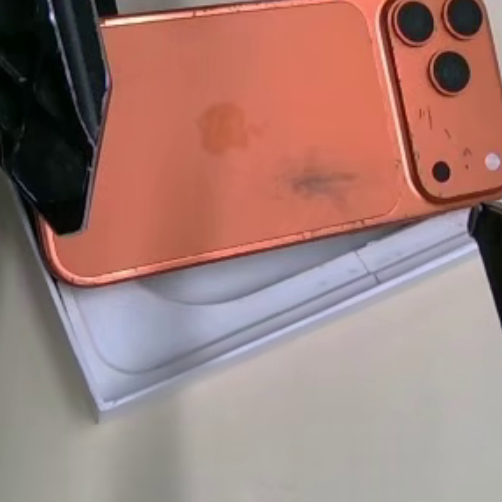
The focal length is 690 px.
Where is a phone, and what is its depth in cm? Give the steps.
Position in the image: (279, 123)
Opposite edges: (238, 5), (288, 244)
Apparent span = sqrt((288 - 238)^2 + (244 - 5)^2) = 244 px
Real span: about 7.7 cm
Depth = focal length * real span / apparent span = 690 * 7.7 / 244 = 21.8 cm
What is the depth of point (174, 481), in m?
0.19
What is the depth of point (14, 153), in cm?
12.9
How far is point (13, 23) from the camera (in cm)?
12.5
